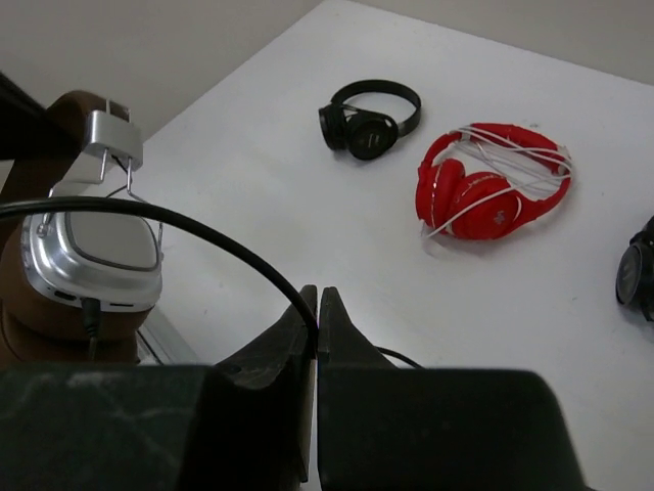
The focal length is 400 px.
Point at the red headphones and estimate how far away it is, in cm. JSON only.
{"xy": [475, 207], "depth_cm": 44.5}
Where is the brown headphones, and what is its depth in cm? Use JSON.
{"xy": [46, 324], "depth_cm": 24.1}
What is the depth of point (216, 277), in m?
0.565
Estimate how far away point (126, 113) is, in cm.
25.9
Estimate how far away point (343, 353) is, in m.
0.083
